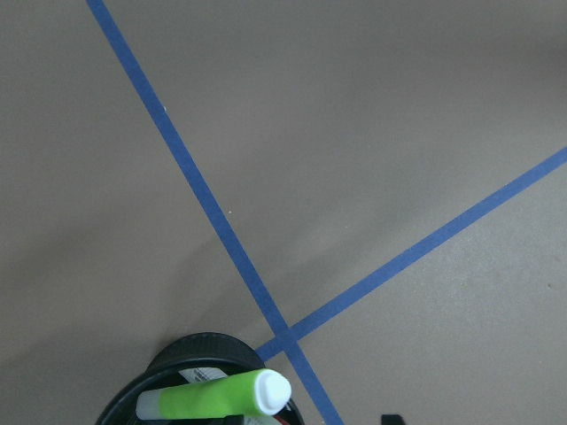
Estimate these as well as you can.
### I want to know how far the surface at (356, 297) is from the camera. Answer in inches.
The surface at (356, 297) sits about 10.9 inches away.

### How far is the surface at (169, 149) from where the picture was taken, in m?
About 0.273 meters from the camera.

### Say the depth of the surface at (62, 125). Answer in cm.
About 26.5 centimeters.

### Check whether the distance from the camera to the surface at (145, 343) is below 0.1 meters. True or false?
false

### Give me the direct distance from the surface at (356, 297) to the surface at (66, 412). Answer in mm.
Roughly 190 millimeters.

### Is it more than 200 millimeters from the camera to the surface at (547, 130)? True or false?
true

